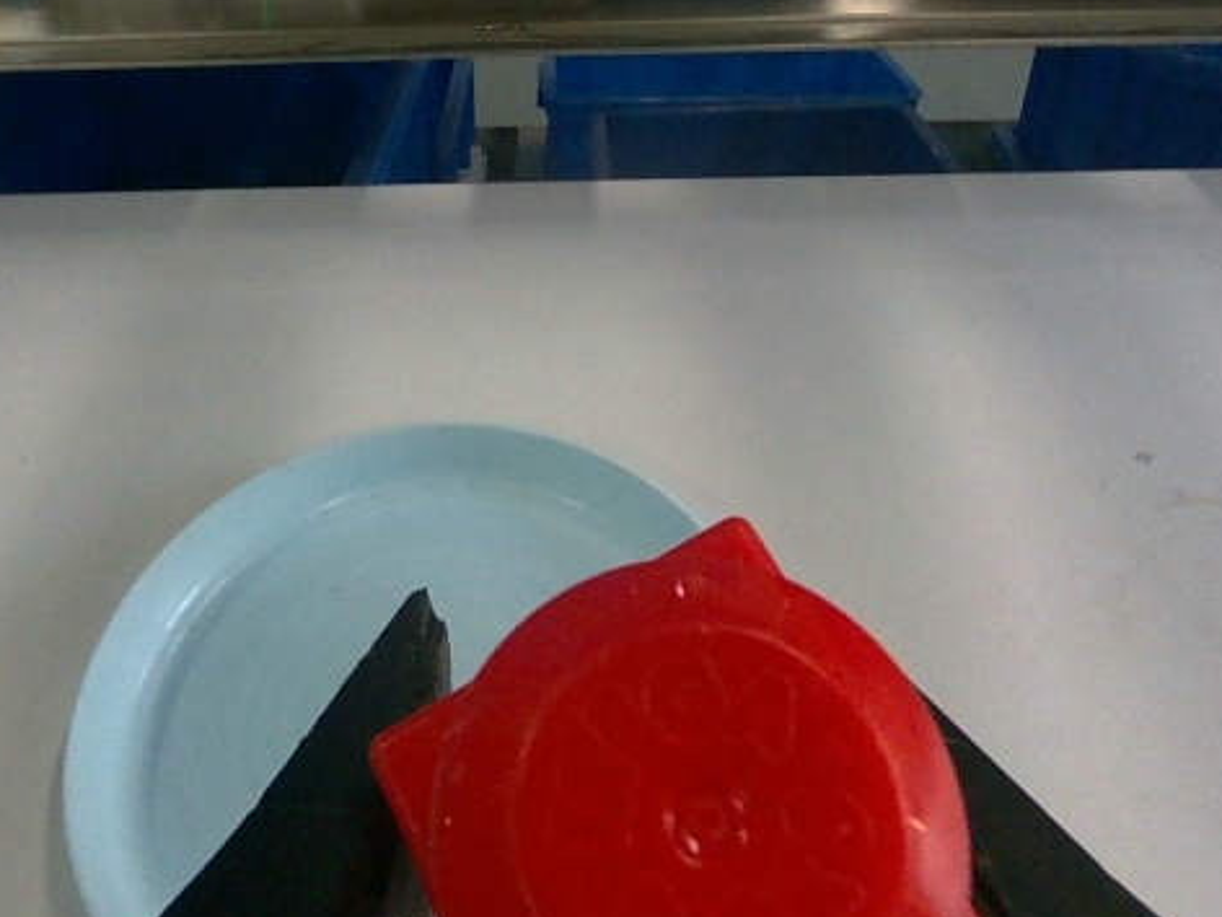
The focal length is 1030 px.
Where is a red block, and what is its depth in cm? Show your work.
Location: (682, 786)
Opposite edges: (434, 914), (931, 720)
Size in the image = sqrt((931 - 434)**2 + (914 - 720)**2) = 534 px
Actual size ~ 3.2 cm
Distance from the camera = focal length * actual size / size in the image = 1030 * 3.2 / 534 = 6.2 cm
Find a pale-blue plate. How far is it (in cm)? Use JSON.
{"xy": [242, 659], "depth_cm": 29.1}
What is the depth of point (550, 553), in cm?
31.7
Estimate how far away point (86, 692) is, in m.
0.270
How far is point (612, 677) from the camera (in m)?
0.067
